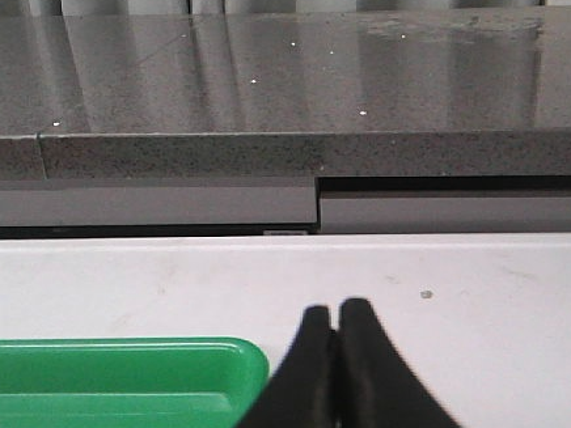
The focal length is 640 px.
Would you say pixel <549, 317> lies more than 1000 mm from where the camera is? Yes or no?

no

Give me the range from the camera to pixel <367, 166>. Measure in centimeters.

52.9

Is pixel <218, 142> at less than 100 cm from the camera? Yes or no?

yes

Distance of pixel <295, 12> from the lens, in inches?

43.7

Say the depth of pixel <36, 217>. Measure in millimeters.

598

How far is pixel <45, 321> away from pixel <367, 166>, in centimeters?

26.8

